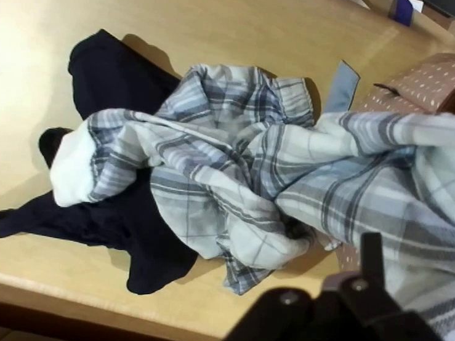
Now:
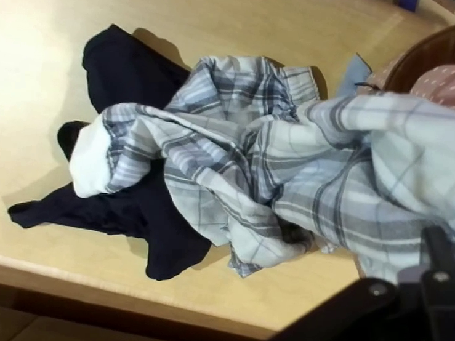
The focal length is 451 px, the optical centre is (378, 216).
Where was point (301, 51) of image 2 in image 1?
[295, 62]
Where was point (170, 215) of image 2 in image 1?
[155, 226]
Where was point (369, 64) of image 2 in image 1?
[363, 77]
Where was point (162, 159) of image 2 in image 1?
[149, 168]
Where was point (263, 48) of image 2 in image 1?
[256, 58]
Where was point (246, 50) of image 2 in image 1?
[239, 60]
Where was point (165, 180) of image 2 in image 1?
[151, 189]
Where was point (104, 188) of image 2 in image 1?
[87, 196]
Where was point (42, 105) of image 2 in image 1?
[24, 110]
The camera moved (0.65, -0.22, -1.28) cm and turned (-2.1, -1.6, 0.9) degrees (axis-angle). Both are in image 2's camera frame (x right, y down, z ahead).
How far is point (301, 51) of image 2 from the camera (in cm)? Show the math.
Same point in image 1: (295, 62)
Lens distortion: small
Corrected for the turn = (295, 62) rotated by (2.1, 1.6, -0.9) degrees = (304, 45)
Disparity in y = 45 - 51 = -6 px, too small to triangulate
Depth ~ 58.0 cm
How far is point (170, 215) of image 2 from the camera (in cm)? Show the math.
Same point in image 1: (155, 226)
Lens distortion: small
Corrected for the turn = (155, 226) rotated by (2.1, 1.6, -0.9) degrees = (171, 213)
Disparity in y = 213 - 215 = -2 px, too small to triangulate
Depth ~ 52.1 cm
